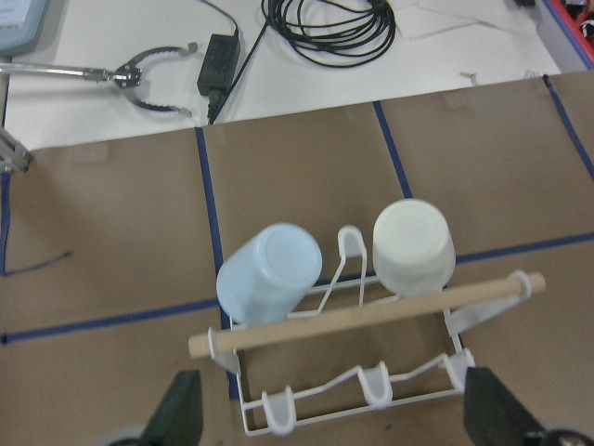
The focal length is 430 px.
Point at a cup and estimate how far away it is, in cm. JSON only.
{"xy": [271, 273], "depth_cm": 32.0}
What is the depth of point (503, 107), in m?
0.57
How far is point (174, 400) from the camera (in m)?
0.12
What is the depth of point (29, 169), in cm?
53.0
